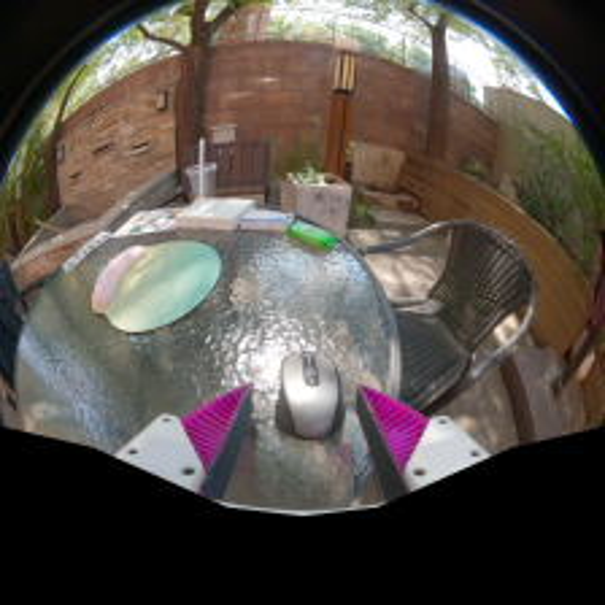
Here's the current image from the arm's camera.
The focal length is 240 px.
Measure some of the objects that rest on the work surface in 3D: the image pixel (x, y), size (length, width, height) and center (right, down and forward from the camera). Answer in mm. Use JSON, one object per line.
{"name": "silver computer mouse", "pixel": [311, 406], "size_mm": [76, 58, 34], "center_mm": [8, 87, 202]}

